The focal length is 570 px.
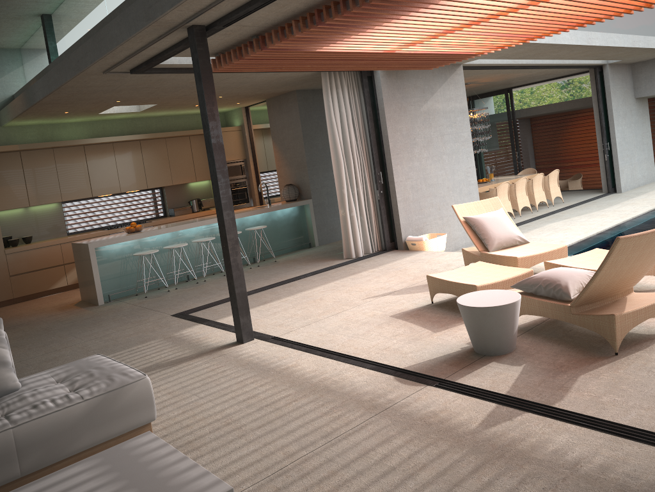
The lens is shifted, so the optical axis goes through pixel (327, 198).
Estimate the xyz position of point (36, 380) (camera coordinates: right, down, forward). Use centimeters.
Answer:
(-196, 123, 381)

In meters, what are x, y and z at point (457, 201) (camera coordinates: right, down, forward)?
(2.29, 0.05, 9.99)

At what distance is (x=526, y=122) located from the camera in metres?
20.6

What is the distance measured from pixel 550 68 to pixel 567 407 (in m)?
11.0

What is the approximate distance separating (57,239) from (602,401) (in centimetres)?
895

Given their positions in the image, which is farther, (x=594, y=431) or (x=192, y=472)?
(x=594, y=431)

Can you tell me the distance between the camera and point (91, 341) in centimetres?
615

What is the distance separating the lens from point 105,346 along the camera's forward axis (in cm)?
586

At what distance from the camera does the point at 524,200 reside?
1281 cm

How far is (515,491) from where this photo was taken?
2.51 m

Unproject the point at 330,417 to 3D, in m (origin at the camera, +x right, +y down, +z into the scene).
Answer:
(0.02, 1.36, 3.51)

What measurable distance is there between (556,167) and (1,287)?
1768 centimetres

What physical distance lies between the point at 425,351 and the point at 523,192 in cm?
922

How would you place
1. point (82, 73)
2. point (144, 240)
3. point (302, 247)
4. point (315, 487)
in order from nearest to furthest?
point (315, 487) → point (82, 73) → point (144, 240) → point (302, 247)

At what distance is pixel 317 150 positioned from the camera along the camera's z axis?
425 inches

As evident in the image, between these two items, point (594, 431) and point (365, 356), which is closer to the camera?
point (594, 431)

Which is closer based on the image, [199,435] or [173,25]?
[199,435]

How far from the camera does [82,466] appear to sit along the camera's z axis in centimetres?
281

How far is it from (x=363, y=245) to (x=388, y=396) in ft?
17.9

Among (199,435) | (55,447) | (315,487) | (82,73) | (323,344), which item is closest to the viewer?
(315,487)

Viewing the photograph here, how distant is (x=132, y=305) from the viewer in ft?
25.5

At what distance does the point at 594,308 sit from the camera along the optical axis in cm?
423

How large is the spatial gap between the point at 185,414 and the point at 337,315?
227 cm
